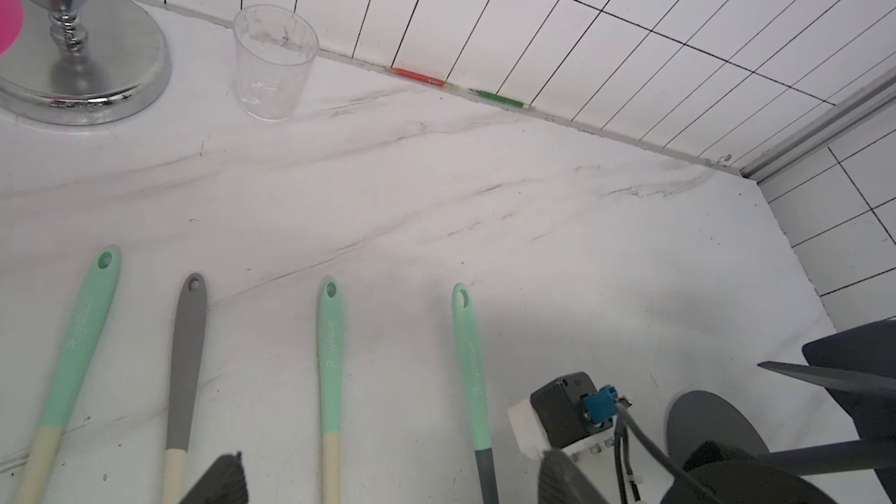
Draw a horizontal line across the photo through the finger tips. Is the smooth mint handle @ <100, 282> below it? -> No.
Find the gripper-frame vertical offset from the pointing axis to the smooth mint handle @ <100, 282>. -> Down: 79 mm.
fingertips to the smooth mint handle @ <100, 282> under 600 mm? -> Yes.
